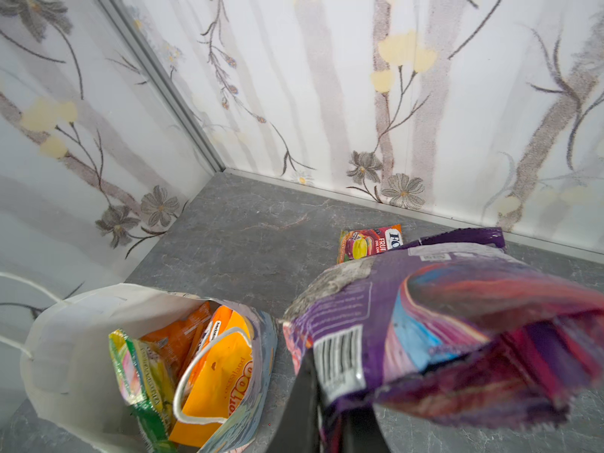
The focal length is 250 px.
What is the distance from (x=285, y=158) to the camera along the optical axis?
0.67 meters

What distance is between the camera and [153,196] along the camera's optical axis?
0.71 m

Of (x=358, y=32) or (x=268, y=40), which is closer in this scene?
(x=358, y=32)

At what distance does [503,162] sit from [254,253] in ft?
1.72

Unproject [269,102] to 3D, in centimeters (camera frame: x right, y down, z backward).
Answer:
(-6.7, -25.2, -55.8)

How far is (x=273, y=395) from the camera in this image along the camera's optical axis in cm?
45.2

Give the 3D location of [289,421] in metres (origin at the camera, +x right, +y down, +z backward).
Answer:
(-0.003, 0.046, -0.066)

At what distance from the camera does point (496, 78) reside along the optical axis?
32.3cm

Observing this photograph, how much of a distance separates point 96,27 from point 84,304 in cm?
52.2

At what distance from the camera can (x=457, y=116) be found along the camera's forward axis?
0.38 meters

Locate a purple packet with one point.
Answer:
(447, 333)

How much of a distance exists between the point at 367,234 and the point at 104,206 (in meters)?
0.60

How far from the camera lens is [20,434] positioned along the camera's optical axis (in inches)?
21.40

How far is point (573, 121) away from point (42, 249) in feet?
3.07

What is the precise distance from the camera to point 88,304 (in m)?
0.34

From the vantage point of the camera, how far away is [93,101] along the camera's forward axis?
0.57m

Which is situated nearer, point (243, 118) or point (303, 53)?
point (303, 53)

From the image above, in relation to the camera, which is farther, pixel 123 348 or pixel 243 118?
pixel 243 118
